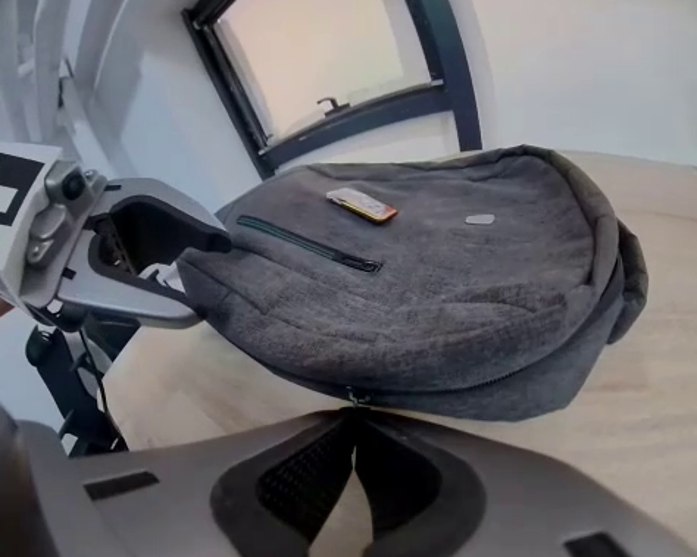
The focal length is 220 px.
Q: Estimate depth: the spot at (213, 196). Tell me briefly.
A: Measured from the camera, the spot at (213, 196) is 34.3in away.
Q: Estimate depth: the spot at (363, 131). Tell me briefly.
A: Measured from the camera, the spot at (363, 131) is 30.0in away.
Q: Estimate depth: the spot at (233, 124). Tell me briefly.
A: Measured from the camera, the spot at (233, 124) is 33.9in away.
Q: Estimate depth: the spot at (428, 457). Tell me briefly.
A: Measured from the camera, the spot at (428, 457) is 2.2in away.
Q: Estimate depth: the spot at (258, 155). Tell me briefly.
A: Measured from the camera, the spot at (258, 155) is 37.8in away.
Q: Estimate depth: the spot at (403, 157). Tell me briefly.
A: Measured from the camera, the spot at (403, 157) is 31.0in away.
